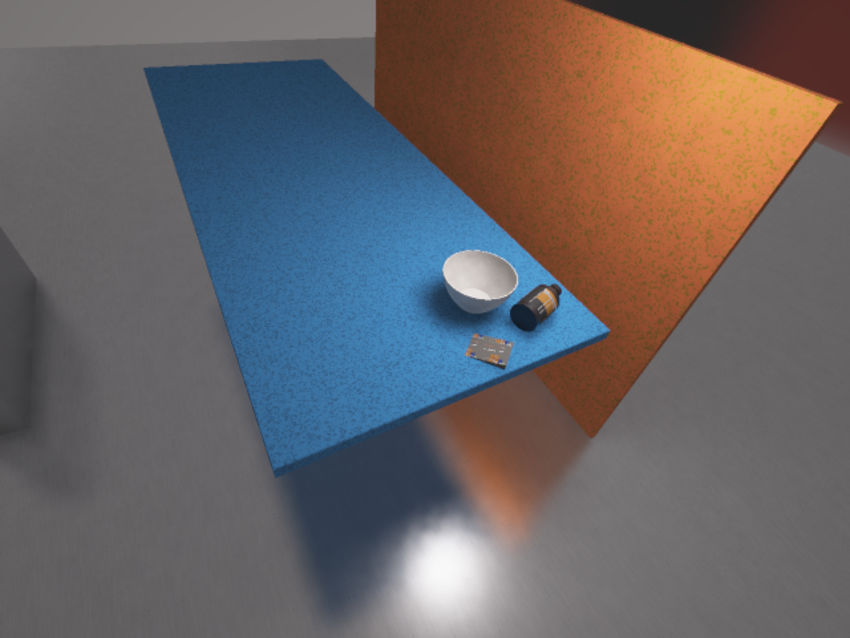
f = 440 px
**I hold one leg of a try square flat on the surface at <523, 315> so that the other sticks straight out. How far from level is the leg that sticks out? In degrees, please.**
1°.

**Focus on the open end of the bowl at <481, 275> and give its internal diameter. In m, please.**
0.155 m.

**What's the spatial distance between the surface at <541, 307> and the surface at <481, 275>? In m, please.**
0.165 m.

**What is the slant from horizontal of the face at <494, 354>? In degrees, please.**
10°.

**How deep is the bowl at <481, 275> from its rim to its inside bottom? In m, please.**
0.078 m.

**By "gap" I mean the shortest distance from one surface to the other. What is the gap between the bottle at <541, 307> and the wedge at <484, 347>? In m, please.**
0.053 m.

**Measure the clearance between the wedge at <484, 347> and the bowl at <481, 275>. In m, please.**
0.045 m.

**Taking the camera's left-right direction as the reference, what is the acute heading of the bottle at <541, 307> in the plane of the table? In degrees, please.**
47°.

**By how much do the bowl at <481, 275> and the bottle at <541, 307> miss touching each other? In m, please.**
0.018 m.

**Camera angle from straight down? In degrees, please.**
45°.

